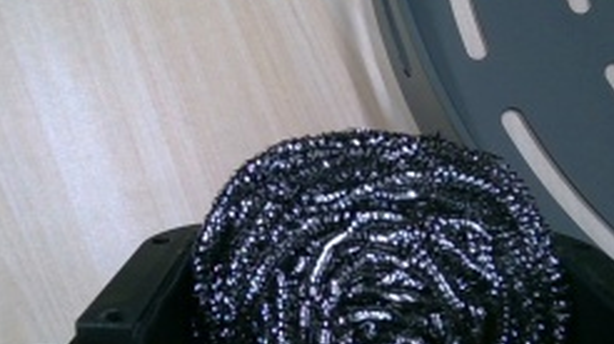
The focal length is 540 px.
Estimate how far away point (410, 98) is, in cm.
19.3
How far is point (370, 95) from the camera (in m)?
0.196
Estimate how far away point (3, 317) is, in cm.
19.7
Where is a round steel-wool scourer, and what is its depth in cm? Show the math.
Pixel: (380, 325)
Edge pixels: (195, 321), (565, 321)
Span in pixels = 565 - 195 = 370 px
True span: about 4.7 cm
Depth = focal length * true span / span in pixels = 540 * 4.7 / 370 = 6.9 cm
